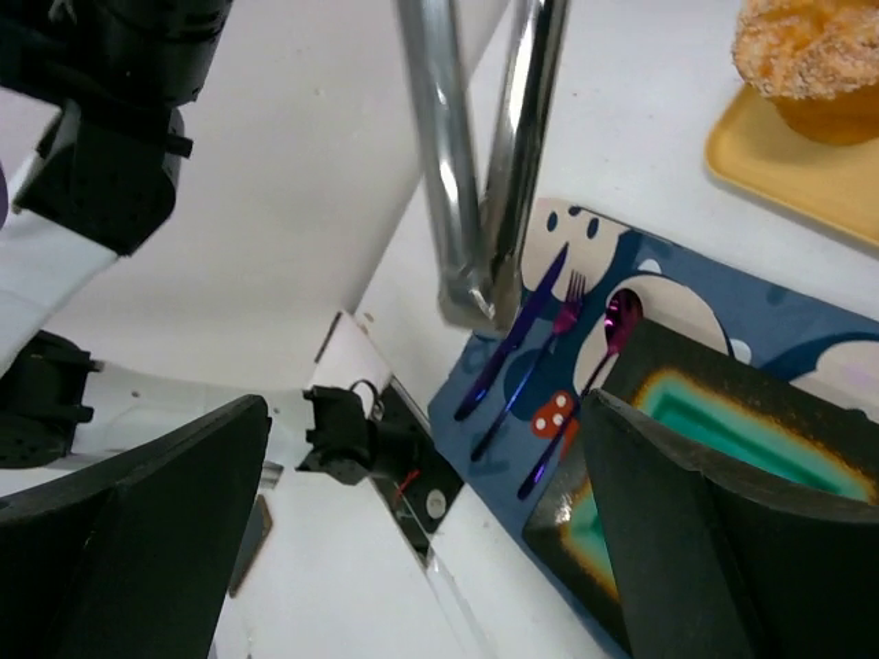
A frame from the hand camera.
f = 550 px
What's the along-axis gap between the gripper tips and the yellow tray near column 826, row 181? 22.6cm along the approach axis.
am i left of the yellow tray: yes
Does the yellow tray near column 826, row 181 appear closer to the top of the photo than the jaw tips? Yes.
